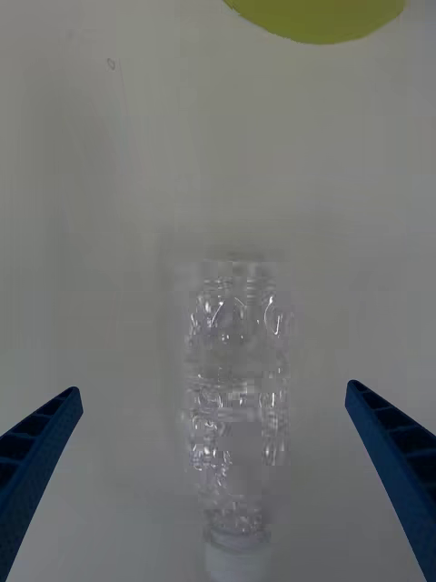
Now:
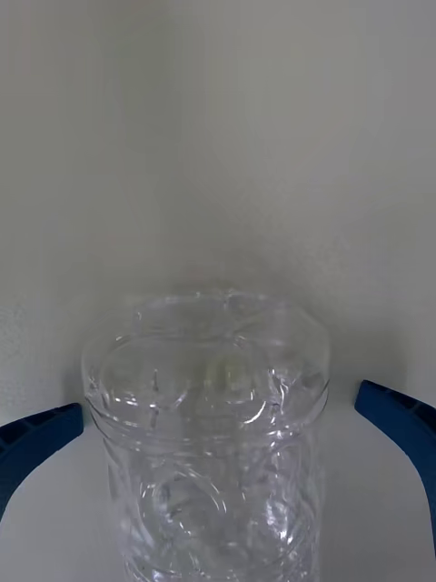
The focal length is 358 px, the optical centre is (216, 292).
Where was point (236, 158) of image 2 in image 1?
[238, 190]
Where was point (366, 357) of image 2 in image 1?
[308, 305]
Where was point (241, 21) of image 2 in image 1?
[242, 129]
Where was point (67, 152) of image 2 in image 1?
[149, 178]
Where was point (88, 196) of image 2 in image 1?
[157, 202]
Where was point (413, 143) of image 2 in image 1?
[326, 192]
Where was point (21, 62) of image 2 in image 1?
[130, 133]
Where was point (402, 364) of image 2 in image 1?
[329, 310]
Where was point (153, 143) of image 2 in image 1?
[196, 179]
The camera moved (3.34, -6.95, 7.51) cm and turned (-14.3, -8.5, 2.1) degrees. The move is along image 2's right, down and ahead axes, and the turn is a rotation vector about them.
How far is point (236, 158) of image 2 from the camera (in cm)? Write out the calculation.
Same point in image 1: (238, 190)
Lens distortion: small
With the camera's turn undone = (238, 190) rotated by (14.3, 8.5, -2.1) degrees = (292, 78)
Shift in y = 78 - 158 = -80 px
Pixels from centre = 78 - 292 = -214 px
Depth = (focal length · move down - pixels from centre · move ahead) / shift = (358 · (-6.95) - (-214) · 7.51) / (-80) = (-2488.1 - (-1607.14)) / (-80) = -880.96 / (-80) = 11.0 cm
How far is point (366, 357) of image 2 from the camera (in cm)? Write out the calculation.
Same point in image 1: (308, 305)
Lens distortion: small
With the camera's turn undone = (308, 305) rotated by (14.3, 8.5, -2.1) degrees = (369, 208)
Shift in y = 208 - 357 = -149 px
Pixels from centre = 208 - 292 = -84 px
Depth = (focal length · move down - pixels from centre · move ahead) / shift = (358 · (-6.95) - (-84) · 7.51) / (-149) = (-2488.1 - (-630.84)) / (-149) = -1857.26 / (-149) = 12.5 cm
